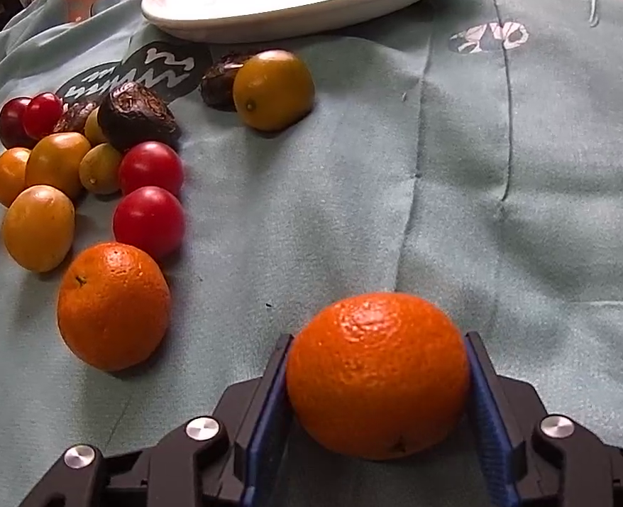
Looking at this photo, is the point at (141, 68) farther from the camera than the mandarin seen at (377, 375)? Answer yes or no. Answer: yes
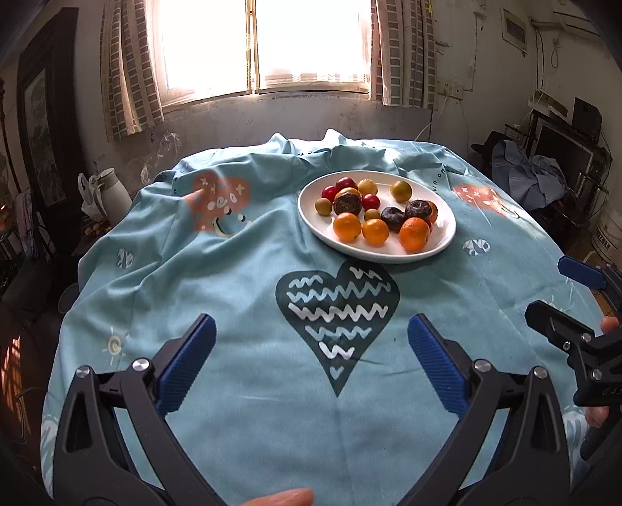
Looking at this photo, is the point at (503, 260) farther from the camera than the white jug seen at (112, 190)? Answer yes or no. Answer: no
